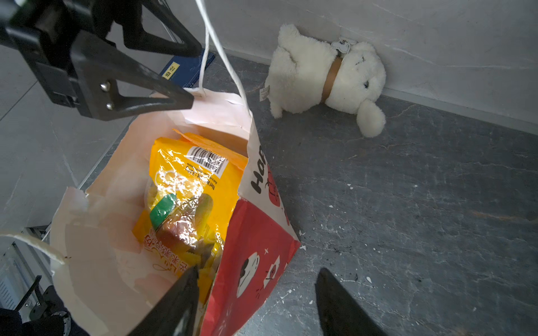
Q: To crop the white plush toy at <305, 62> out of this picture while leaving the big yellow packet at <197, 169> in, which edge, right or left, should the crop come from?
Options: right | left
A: right
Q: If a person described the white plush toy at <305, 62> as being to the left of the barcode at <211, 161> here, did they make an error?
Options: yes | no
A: yes
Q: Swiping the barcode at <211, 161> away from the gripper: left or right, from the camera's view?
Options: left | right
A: left
